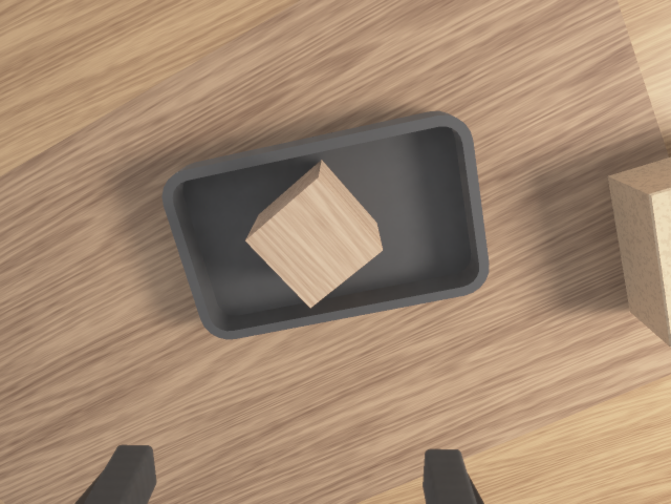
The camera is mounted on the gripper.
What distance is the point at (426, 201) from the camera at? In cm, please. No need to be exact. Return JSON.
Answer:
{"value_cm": 27}
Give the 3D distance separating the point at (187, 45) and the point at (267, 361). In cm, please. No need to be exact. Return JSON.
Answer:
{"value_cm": 17}
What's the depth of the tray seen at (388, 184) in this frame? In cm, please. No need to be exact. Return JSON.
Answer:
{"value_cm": 27}
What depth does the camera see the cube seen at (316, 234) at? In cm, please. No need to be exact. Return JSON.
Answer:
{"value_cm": 23}
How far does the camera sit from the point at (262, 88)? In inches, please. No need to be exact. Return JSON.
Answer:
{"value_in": 10}
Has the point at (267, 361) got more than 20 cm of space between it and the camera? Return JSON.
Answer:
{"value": true}
